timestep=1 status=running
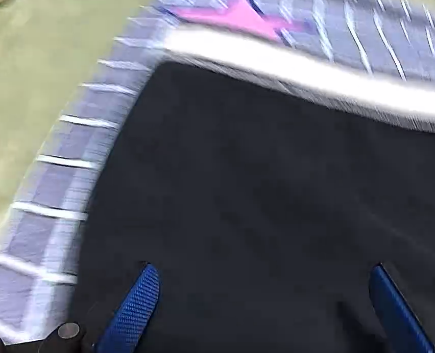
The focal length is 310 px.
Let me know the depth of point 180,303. roughly 13.7 centimetres
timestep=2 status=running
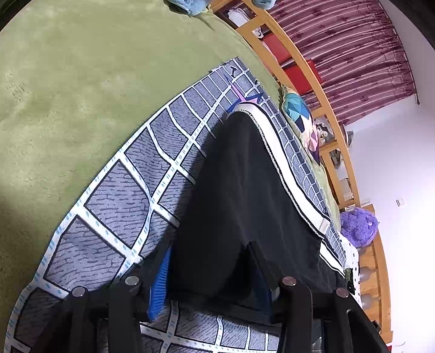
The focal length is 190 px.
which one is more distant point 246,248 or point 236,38 point 236,38
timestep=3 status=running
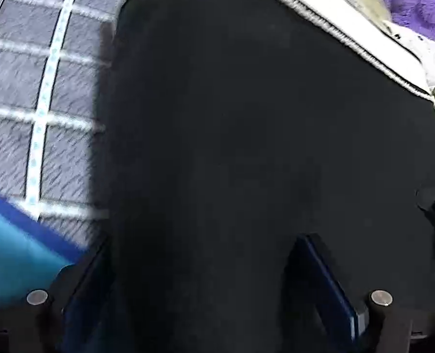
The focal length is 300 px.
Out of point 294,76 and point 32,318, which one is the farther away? point 294,76
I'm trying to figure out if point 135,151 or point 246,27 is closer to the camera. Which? point 135,151
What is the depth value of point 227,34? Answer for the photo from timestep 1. roughly 23.1 centimetres
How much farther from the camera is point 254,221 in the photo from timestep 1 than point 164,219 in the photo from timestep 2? 5.0 centimetres
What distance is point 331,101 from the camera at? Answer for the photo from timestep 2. roughly 207.0 centimetres
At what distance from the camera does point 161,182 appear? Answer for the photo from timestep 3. roughly 9.4 centimetres
